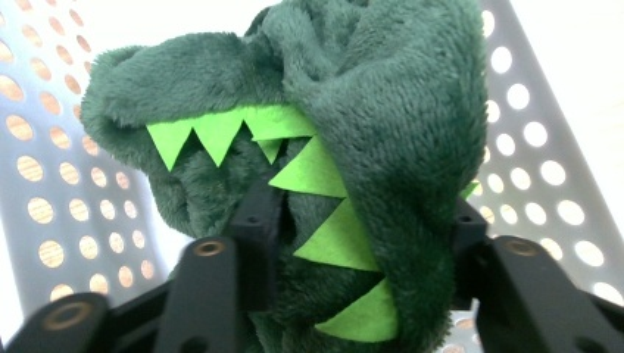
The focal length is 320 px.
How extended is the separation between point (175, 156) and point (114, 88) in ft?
0.09

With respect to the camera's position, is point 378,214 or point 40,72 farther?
point 40,72

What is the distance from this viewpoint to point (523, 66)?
102 mm

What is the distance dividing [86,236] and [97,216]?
1.1 cm

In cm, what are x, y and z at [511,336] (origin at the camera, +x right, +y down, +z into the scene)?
(3.7, 3.0, 5.9)

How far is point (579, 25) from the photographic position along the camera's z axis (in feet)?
0.59

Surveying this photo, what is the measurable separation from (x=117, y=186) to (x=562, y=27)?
0.25 meters

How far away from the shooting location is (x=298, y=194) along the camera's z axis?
8.3 centimetres

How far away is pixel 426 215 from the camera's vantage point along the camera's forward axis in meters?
0.07

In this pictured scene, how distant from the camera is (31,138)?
105mm

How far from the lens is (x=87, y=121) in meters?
0.09

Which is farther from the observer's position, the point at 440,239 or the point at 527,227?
the point at 527,227

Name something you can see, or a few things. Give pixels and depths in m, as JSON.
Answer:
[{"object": "white basket", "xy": [66, 199], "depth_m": 0.111}, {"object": "dark green plush toy", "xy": [383, 147], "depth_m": 0.066}]

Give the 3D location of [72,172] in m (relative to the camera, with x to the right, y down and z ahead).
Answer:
(-0.090, -0.001, 0.118)

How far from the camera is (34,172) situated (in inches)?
4.00

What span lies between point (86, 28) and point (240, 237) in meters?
0.16

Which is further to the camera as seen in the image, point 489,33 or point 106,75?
point 489,33

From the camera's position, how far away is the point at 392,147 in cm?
6.6
